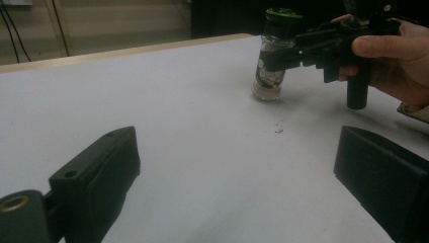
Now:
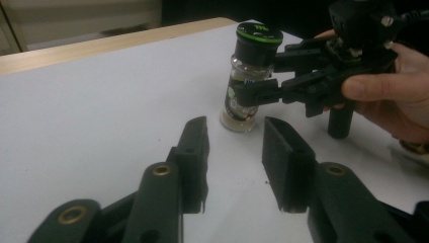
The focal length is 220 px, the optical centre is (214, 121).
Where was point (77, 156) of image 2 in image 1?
[132, 108]
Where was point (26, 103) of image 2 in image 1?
[95, 78]
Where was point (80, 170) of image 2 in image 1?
[134, 115]
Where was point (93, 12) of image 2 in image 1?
[132, 38]
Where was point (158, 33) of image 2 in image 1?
[189, 43]
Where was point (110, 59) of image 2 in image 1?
[153, 55]
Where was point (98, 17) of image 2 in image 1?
[136, 43]
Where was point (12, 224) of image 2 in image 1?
[93, 137]
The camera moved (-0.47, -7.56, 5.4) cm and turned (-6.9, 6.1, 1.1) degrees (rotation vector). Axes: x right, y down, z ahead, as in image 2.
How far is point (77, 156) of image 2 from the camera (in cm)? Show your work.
Match in image 1: (132, 108)
Lens distortion: small
Without the rotation = (132, 108) rotated by (6.9, -6.1, -1.1) degrees = (102, 82)
Disparity in y = 82 - 156 = -74 px
Pixels from centre = 82 - 121 = -39 px
Depth = (focal length × move down - pixels from centre × move ahead) / disparity = (220 × (-7.56) - (-39) × 5.4) / (-74) = (-1663.2 - (-210.6)) / (-74) = -1452.6 / (-74) = 19.6 cm
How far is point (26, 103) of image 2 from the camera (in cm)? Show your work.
Match in image 1: (95, 78)
Lens distortion: small
Without the rotation = (95, 78) rotated by (6.9, -6.1, -1.1) degrees = (57, 48)
Disparity in y = 48 - 103 = -55 px
Pixels from centre = 48 - 121 = -73 px
Depth = (focal length × move down - pixels from centre × move ahead) / disparity = (220 × (-7.56) - (-73) × 5.4) / (-55) = (-1663.2 - (-394.2)) / (-55) = -1269 / (-55) = 23.1 cm
